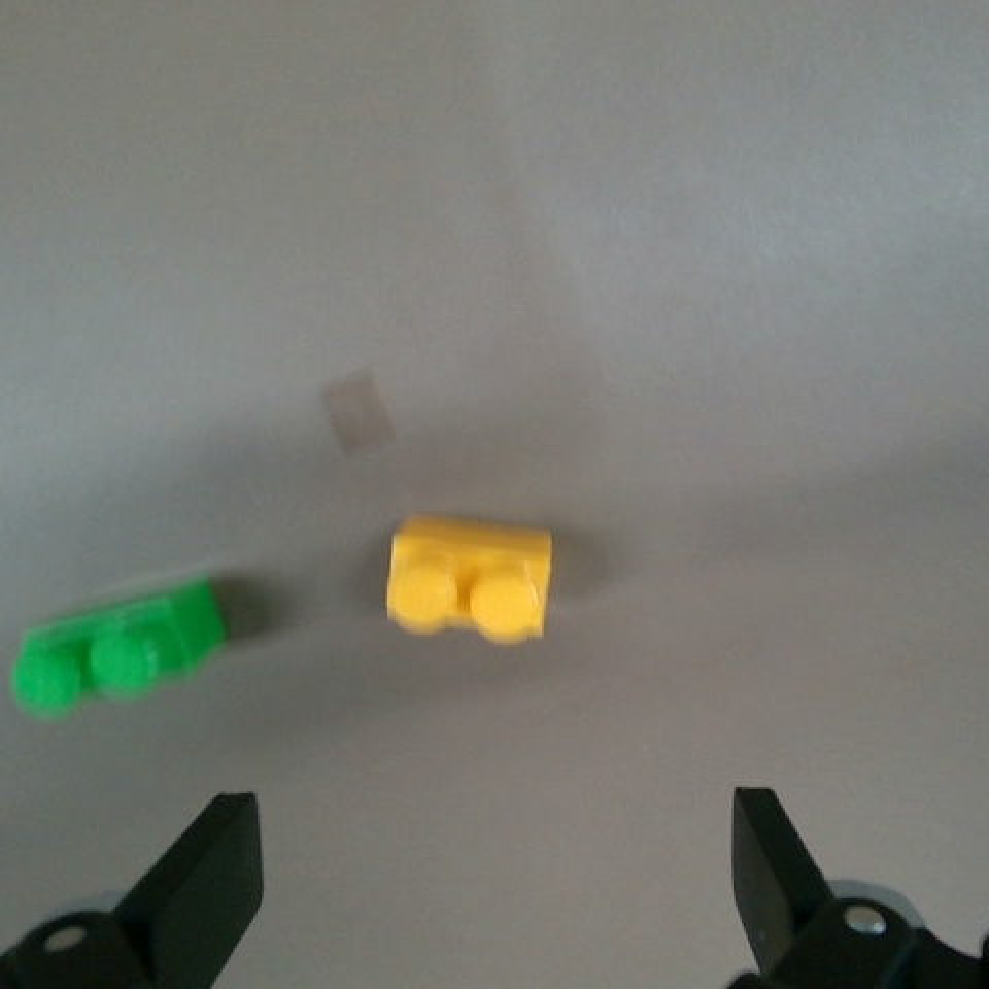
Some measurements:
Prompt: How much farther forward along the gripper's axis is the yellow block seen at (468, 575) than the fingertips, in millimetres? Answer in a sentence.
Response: The forward distance from the fingertips along the gripper's pointing direction to the yellow block seen at (468, 575) is 153 millimetres.

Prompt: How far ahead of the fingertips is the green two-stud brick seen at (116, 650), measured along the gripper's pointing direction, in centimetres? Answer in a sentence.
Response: Depth-wise, along the approach, the green two-stud brick seen at (116, 650) lies in front of the fingers by 14.0 centimetres.

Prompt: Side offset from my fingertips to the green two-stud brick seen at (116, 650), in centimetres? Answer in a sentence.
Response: The side-to-side move that centers the gripper on the green two-stud brick seen at (116, 650) is 15.7 centimetres left.

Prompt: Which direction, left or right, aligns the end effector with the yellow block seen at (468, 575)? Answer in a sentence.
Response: With the gripper as reference, the yellow block seen at (468, 575) sits to the left.

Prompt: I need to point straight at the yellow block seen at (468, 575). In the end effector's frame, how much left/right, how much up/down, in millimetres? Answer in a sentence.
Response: The in-plane displacement from the gripper axis to the yellow block seen at (468, 575) amounts to 22 millimetres left and 20 millimetres up.

